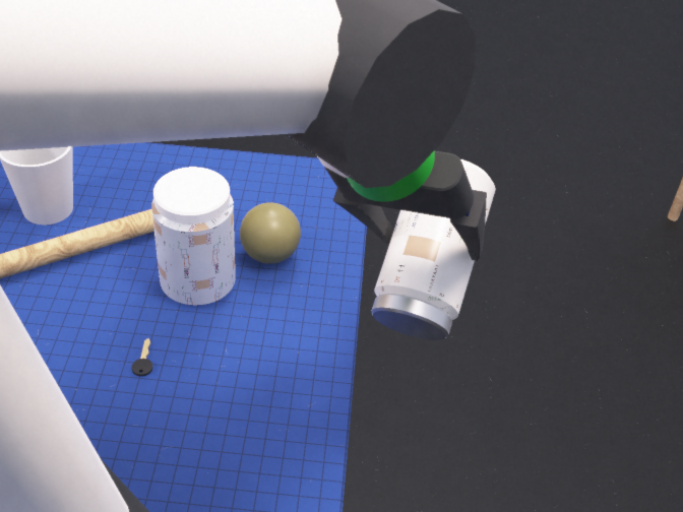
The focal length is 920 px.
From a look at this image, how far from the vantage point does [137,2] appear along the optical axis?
37.4cm

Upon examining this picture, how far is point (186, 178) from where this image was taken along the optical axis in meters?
0.91

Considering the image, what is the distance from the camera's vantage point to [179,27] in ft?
1.28

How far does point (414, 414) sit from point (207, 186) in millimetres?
1153

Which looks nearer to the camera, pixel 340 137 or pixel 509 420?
pixel 340 137

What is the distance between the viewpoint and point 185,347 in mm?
922

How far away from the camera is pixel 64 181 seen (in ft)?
3.32

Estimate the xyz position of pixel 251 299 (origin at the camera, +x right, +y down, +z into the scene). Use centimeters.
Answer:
(-9.6, 4.6, 97.6)

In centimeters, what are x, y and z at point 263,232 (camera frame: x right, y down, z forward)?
(-8.2, -2.5, 97.1)

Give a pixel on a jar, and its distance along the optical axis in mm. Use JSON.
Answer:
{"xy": [194, 236], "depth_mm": 891}

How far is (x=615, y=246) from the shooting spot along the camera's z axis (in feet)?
7.80

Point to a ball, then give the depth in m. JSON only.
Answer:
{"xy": [269, 233], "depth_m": 0.971}

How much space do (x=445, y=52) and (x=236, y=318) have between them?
0.52 m

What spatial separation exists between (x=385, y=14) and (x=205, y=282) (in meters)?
0.52

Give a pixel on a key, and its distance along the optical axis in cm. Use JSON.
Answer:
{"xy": [143, 362], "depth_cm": 90.1}

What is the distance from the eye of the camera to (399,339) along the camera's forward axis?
210.0 cm

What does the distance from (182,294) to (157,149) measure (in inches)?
10.96

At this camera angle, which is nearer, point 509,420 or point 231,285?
point 231,285

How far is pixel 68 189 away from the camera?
40.51 inches
